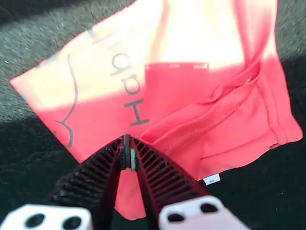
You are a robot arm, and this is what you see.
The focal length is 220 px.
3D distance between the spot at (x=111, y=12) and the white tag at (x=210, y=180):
15.6 centimeters
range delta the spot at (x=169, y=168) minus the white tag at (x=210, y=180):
-8.9 centimeters
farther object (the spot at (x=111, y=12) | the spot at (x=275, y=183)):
The spot at (x=275, y=183)
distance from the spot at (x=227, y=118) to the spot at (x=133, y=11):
10.0 centimeters
